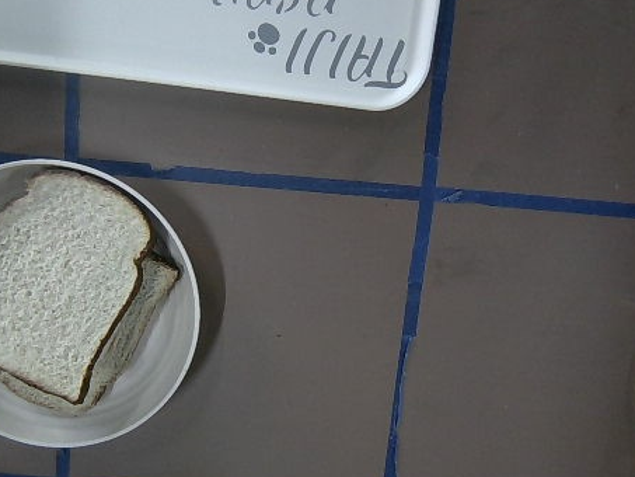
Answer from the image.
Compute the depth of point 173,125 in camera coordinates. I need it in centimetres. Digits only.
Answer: 44.1
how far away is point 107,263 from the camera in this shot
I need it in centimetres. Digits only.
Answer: 41.4
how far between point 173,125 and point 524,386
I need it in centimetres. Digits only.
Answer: 30.9
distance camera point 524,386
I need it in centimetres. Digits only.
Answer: 47.0
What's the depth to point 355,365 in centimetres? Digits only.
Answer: 46.6
